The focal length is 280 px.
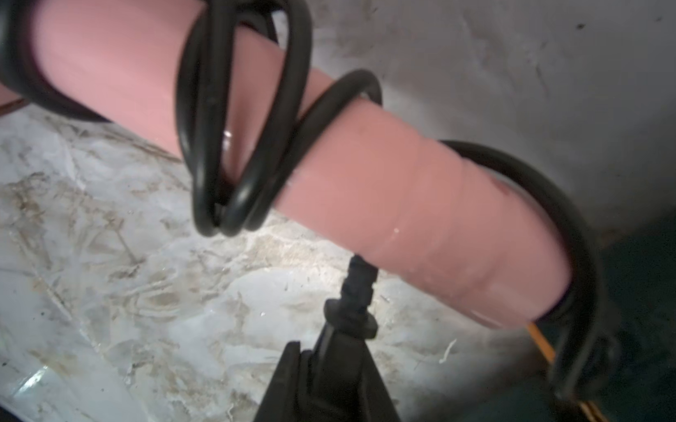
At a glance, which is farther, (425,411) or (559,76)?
(425,411)

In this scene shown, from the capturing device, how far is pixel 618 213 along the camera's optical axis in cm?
12.2

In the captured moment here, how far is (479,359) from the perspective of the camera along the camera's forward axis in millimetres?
159

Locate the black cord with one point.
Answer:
(236, 124)

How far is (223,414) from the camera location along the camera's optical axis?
0.712 feet

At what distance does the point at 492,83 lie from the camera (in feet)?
0.373

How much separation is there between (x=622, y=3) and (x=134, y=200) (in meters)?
0.244

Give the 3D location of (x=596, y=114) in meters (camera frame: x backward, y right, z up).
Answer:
(-0.112, 0.101, 0.036)

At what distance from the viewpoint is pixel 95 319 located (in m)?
0.209

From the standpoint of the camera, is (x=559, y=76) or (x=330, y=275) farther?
(x=330, y=275)

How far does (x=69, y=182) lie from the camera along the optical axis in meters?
0.170

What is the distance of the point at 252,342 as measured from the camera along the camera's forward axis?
18.6 centimetres

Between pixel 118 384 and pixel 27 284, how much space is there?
105mm

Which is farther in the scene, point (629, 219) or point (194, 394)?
point (194, 394)

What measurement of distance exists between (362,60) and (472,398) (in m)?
0.182

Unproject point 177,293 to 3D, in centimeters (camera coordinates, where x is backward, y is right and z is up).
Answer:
(-18.4, -10.9, -5.2)

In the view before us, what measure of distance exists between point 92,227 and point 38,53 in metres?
0.164

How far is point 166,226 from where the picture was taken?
0.550ft
